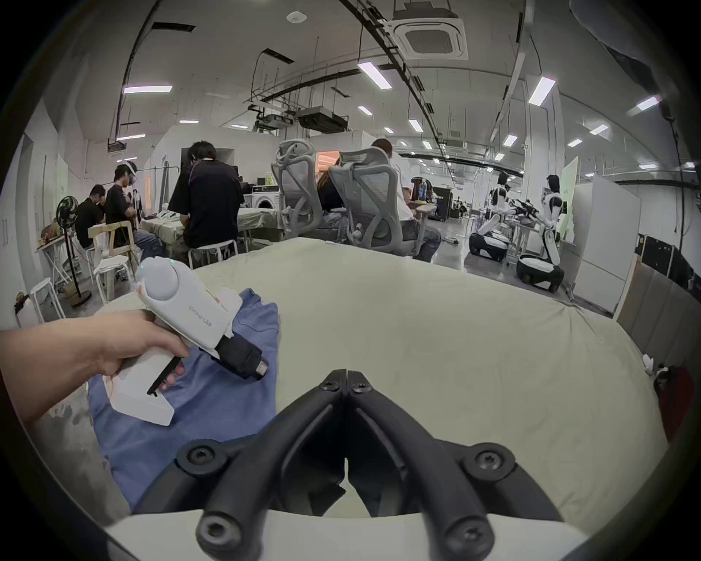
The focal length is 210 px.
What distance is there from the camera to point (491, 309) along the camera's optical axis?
56.1 centimetres

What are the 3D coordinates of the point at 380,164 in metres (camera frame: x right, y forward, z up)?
(0.157, 0.974, 0.607)

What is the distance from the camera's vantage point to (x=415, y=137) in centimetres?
622.1

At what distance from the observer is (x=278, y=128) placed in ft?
19.091

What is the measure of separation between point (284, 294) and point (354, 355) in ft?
0.974

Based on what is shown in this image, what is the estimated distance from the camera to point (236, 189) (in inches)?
45.26

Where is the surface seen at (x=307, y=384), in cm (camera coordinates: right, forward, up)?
(-7.0, 30.6, -16.8)

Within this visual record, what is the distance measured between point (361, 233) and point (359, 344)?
3.261ft

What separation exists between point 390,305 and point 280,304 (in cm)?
29.5

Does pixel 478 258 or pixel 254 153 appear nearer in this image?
pixel 478 258

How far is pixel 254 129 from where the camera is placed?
5446 millimetres

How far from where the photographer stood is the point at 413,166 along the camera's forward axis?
21.782 ft

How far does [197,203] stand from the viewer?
938mm

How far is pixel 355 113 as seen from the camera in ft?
18.706

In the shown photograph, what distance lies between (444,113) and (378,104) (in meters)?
2.286

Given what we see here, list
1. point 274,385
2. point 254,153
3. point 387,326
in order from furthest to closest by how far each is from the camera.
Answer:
point 254,153
point 387,326
point 274,385

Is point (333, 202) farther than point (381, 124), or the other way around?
point (381, 124)

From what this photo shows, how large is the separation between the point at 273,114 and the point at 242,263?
7.150 m

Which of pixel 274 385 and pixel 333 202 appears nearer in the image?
pixel 274 385

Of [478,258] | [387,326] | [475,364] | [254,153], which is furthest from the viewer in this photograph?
[254,153]

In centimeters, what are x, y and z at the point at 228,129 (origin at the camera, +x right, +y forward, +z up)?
(-379.5, 460.2, 471.3)

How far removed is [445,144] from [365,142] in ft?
9.891

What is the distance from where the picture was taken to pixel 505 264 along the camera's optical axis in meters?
2.789
